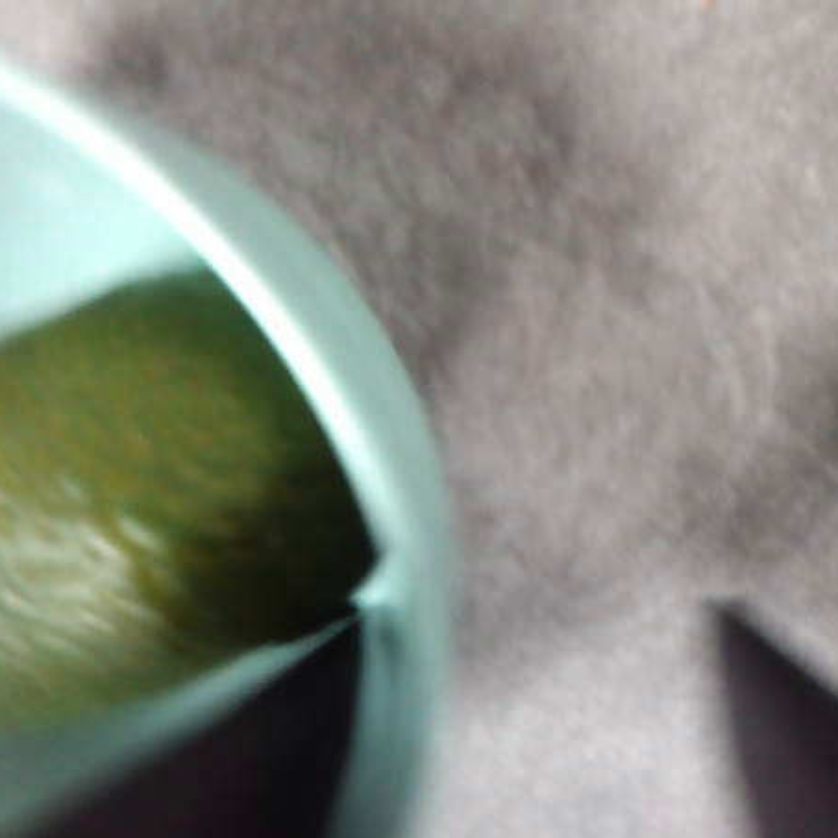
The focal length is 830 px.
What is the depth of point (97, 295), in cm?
9.8
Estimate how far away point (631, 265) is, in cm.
12.1
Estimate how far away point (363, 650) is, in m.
0.106
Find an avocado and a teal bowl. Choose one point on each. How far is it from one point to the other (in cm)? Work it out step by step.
Avocado: pixel (147, 513), depth: about 8.9 cm
Teal bowl: pixel (65, 198), depth: about 12.3 cm
Offset across the image: about 5.1 cm
Depth offset = 12.3 - 8.9 = 3.4 cm
Distance = sqrt(offset across the image^2 + depth offset^2) = sqrt(5.1^2 + 3.4^2) = 6.1 cm
